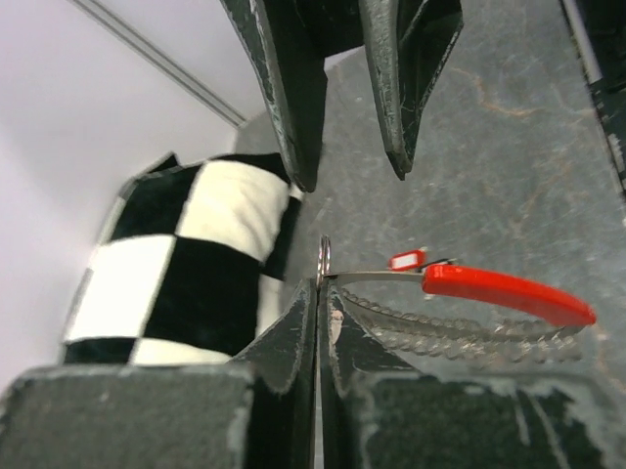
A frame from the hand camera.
Q1. Camera-to-red key seen at (407, 261) range? Use a full sentence.
A1. Judging by eye, the red key seen at (407, 261) is 51.5 centimetres from the camera.

Q2. Camera-to-spot at (416, 70) range? Use a full sentence.
A2. Judging by eye, the spot at (416, 70) is 14.4 centimetres from the camera.

Q3. Camera-to-spot at (541, 210) range? Use a full sentence.
A3. Judging by eye, the spot at (541, 210) is 43.1 centimetres from the camera.

